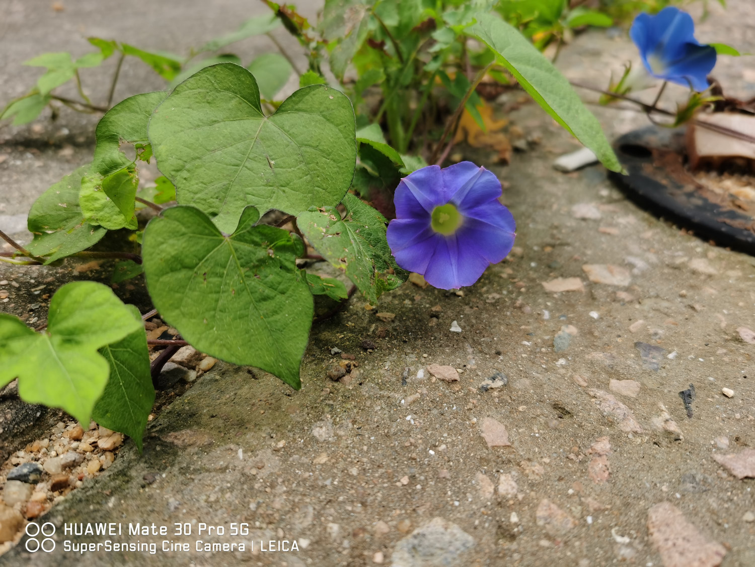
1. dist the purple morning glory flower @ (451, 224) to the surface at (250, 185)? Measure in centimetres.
8.4 centimetres
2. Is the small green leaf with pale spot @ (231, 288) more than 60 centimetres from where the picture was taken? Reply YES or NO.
NO
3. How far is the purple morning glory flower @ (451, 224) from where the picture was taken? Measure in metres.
0.302 metres
